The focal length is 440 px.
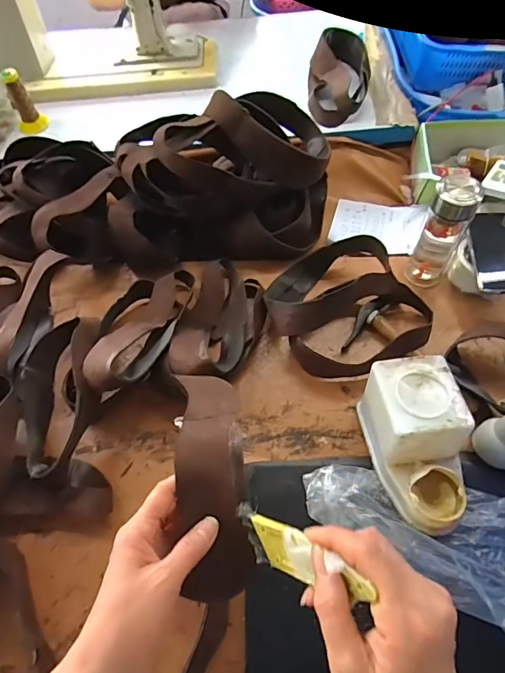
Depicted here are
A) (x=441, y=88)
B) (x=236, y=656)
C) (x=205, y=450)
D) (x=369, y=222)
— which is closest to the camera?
(x=205, y=450)

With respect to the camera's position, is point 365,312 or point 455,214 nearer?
point 455,214

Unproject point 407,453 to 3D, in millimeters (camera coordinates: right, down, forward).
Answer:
(196, 148, 562)

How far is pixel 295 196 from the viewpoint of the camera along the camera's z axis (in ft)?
2.670

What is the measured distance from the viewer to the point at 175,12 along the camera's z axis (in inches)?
45.82

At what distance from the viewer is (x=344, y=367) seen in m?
0.711

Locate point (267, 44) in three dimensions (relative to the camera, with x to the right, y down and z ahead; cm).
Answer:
(4.0, -77.1, 117.5)

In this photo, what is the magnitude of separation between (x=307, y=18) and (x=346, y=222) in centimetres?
68.7

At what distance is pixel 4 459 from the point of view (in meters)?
0.590

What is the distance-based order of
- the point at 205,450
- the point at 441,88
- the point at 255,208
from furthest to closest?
the point at 441,88 → the point at 255,208 → the point at 205,450

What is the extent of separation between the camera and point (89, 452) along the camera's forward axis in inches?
26.50

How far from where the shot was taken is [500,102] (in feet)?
3.245

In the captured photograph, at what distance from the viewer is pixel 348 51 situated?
3.118 ft

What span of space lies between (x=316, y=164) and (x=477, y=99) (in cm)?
53.1

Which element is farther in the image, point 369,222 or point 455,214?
point 369,222

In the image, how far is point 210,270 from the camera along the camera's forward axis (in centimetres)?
79.9

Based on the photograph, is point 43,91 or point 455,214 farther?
point 43,91

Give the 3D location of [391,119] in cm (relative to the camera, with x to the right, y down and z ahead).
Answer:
(28.3, -43.9, 90.2)

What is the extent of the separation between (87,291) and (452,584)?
734mm

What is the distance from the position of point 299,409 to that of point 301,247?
0.303 m

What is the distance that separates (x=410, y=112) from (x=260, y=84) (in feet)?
1.444

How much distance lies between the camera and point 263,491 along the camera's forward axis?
634mm

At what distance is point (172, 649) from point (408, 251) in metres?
0.715
